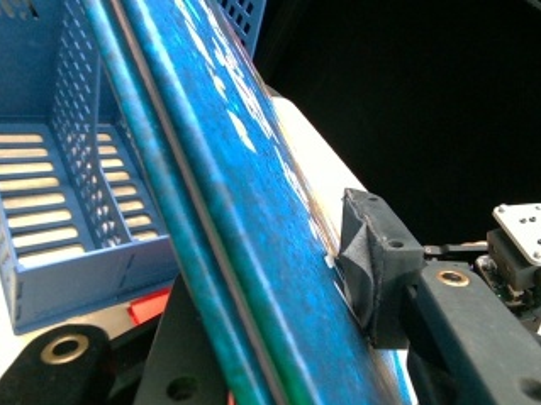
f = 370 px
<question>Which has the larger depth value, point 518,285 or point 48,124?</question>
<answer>point 48,124</answer>
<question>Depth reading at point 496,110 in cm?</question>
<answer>107.4</answer>
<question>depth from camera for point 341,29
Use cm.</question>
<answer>147.6</answer>
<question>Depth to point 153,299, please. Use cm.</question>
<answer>33.8</answer>
